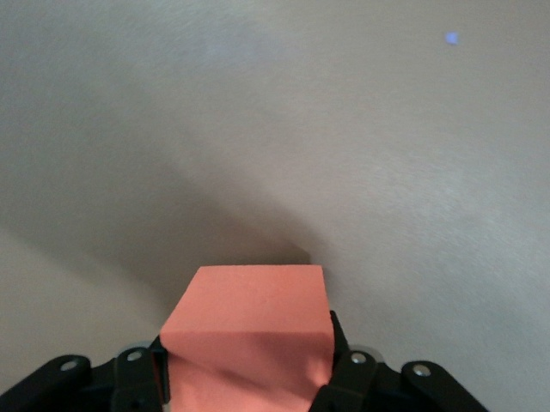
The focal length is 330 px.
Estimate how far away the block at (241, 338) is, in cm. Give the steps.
True size: about 6.0 cm
Opposite edges: (161, 338), (333, 338)
Size in the image = 333 - 161 = 172 px
Depth = focal length * true size / size in the image = 330 * 6.0 / 172 = 11.5 cm
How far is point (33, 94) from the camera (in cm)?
16.3
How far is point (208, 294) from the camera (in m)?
0.142
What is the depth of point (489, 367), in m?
0.183
